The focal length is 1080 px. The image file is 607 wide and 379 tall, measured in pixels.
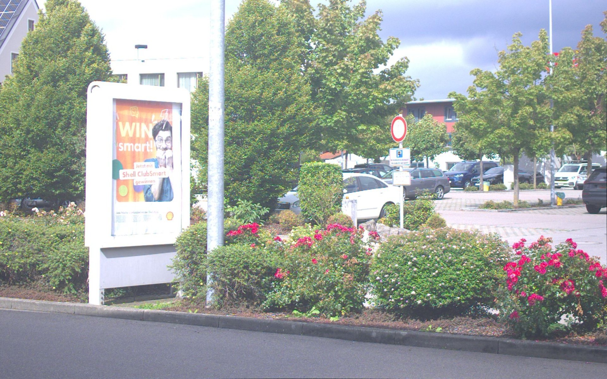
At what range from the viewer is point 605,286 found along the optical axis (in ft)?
30.5

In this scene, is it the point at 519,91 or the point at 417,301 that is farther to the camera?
the point at 519,91

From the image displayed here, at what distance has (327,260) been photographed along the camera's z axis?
463 inches

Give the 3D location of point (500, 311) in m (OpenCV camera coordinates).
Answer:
(1.98, 1.24, 10.76)

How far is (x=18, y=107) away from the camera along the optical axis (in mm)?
33071

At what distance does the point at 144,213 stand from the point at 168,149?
0.88 meters

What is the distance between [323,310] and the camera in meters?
11.2

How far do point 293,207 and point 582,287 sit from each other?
19.5m

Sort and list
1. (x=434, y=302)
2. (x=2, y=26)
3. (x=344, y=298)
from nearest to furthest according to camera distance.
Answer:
(x=434, y=302) < (x=344, y=298) < (x=2, y=26)

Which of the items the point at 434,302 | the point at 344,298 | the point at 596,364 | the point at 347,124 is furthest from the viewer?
the point at 347,124

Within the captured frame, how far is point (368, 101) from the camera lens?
31076 mm

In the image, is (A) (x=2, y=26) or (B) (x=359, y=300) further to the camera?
(A) (x=2, y=26)

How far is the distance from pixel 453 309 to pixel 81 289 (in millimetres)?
5391

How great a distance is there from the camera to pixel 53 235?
14.3 metres

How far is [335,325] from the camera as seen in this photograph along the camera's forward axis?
412 inches

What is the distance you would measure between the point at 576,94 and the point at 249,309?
29652 mm

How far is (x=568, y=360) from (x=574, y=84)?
34471 millimetres

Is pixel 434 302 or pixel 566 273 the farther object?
pixel 434 302

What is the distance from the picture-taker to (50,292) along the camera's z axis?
13.6 metres

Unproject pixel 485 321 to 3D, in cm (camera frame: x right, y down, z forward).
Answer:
(179, 131, 1056)

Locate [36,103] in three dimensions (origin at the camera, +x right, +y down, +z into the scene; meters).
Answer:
(-7.93, -2.45, 32.36)

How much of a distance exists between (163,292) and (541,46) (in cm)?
2828

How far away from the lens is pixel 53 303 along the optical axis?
1232cm
